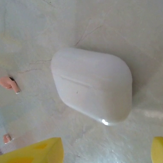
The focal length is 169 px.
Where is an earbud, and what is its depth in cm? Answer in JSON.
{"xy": [9, 83], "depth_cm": 22.8}
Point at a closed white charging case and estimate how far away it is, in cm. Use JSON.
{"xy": [92, 84], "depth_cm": 9.2}
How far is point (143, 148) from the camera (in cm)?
11.9
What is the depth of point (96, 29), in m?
0.102
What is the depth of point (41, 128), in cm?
24.2
